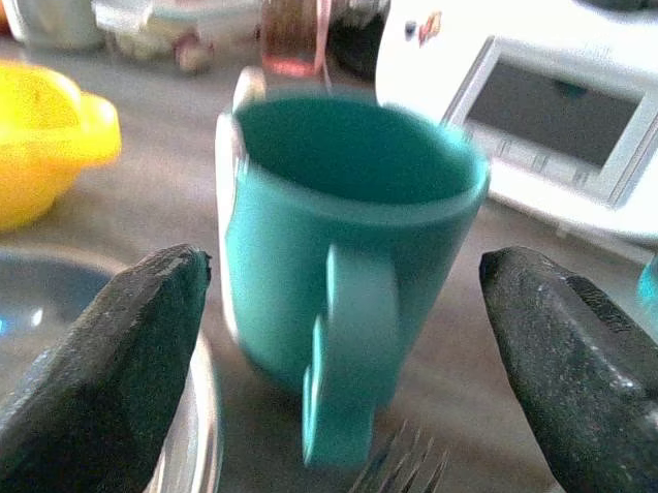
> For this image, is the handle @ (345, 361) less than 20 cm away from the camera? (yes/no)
Yes
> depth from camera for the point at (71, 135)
18.2 cm
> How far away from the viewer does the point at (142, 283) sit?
7.4 cm
